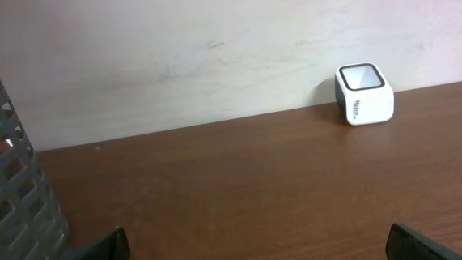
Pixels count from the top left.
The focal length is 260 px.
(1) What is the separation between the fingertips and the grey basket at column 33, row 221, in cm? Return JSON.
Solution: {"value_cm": 27.7}
